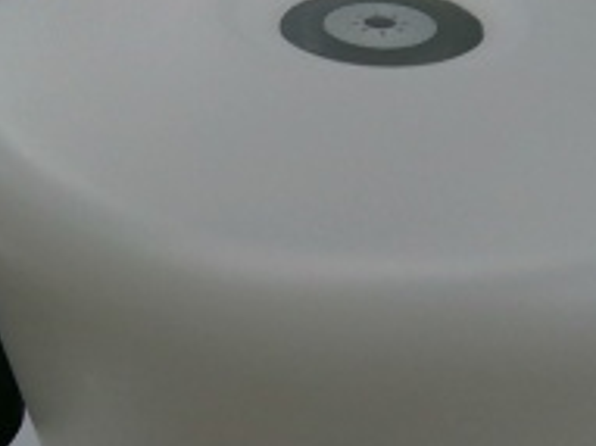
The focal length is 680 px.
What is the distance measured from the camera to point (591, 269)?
0.046 m

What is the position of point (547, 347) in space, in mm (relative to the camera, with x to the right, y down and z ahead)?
(17, 8, 46)

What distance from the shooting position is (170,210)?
0.159 feet

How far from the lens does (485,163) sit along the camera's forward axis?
0.053m

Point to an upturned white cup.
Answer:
(400, 257)

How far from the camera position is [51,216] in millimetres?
50

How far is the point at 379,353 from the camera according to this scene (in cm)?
4.5

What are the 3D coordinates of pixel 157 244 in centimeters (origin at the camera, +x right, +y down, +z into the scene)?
(-1.0, 0.1, 4.7)

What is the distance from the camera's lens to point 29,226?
0.165ft

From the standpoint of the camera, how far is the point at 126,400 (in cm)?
5.3

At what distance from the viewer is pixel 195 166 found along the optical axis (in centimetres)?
5.2
